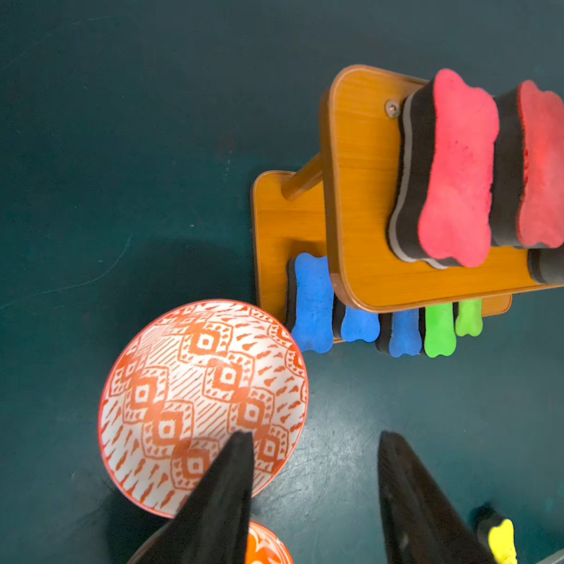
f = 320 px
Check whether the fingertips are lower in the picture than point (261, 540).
No.
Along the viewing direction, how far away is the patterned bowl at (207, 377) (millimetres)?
About 222 millimeters.
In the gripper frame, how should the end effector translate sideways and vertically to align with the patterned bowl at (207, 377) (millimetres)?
Move the gripper 77 millimeters left and 73 millimeters down.
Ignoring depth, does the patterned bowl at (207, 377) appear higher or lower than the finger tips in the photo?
The patterned bowl at (207, 377) is higher in the photo.
